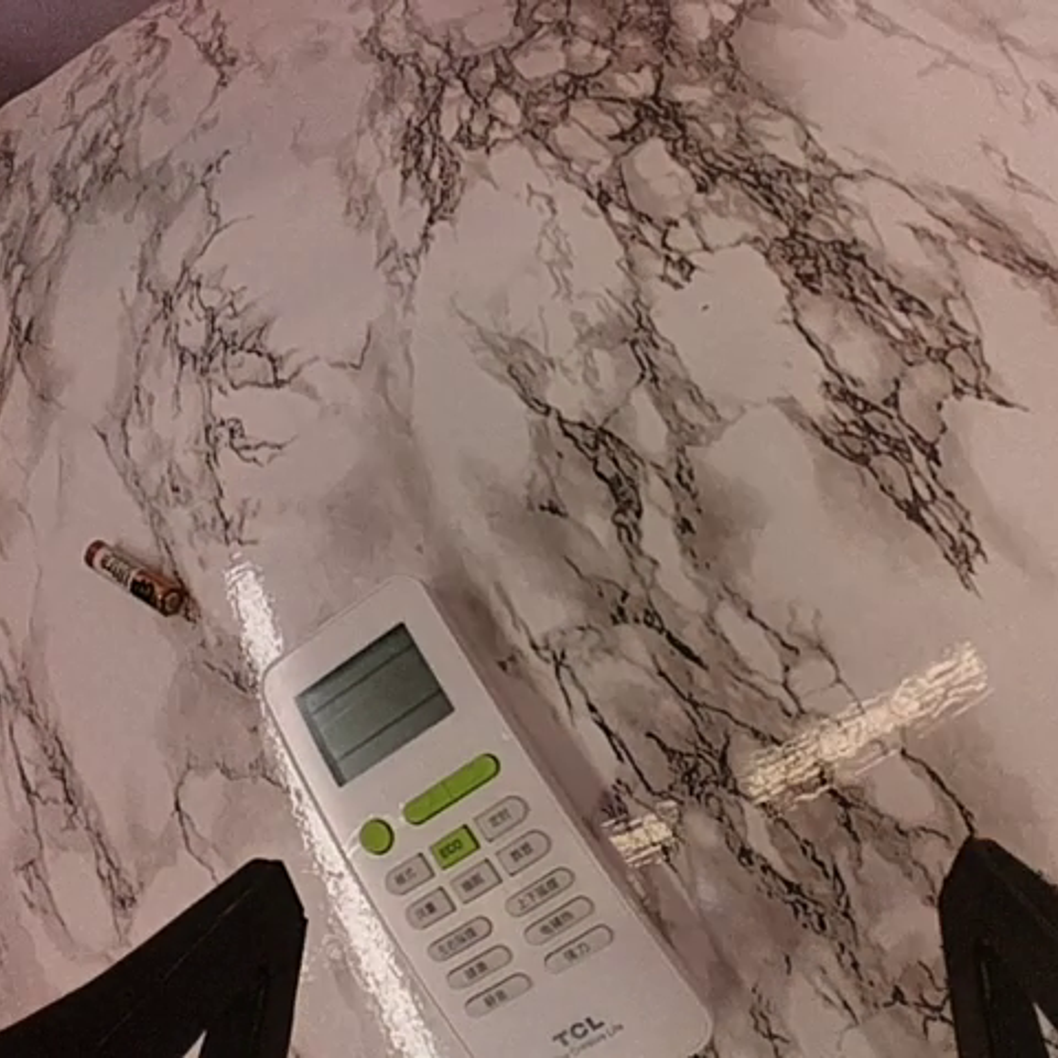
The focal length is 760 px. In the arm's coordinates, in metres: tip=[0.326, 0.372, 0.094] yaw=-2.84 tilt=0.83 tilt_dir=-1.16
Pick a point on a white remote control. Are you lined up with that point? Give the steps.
White remote control: at (490, 887)
Going straight down, the gripper lands at: (660, 858)
Error right in the image ≈ -0.039 m
Error up in the image ≈ -0.007 m
Image right, in the arm's axes = (cos(yaw), sin(yaw)) = (cos(-2.84), sin(-2.84)) = (-0.955, -0.297)
Image up, in the arm's axes = (-sin(yaw), cos(yaw)) = (0.297, -0.955)
Move = error right × image right + error up × image up = -0.039 × (-0.955, -0.297) + (-0.007) × (0.297, -0.955) = (0.035, 0.018) m
Goal = tip + move = (0.326, 0.372) + (0.035, 0.018) = (0.361, 0.390) m
Length of the move = √(0.035² + 0.018²) = 0.039 m
Lined up (within 0.02 m)? 0.039 ≥ 0.02, so no
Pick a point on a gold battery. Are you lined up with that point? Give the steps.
Gold battery: at (164, 594)
Going straight down, the gripper lands at: (660, 858)
Error right in the image ≈ -0.148 m
Error up in the image ≈ 0.069 m
Image right, in the arm's axes = (cos(yaw), sin(yaw)) = (cos(-2.84), sin(-2.84)) = (-0.955, -0.297)
Image up, in the arm's axes = (-sin(yaw), cos(yaw)) = (0.297, -0.955)
Move = error right × image right + error up × image up = -0.148 × (-0.955, -0.297) + 0.069 × (0.297, -0.955) = (0.162, -0.022) m
Goal = tip + move = (0.326, 0.372) + (0.162, -0.022) = (0.488, 0.350) m
Length of the move = √(0.162² + (-0.022)²) = 0.163 m
Lined up (within 0.02 m)? 0.163 ≥ 0.02, so no
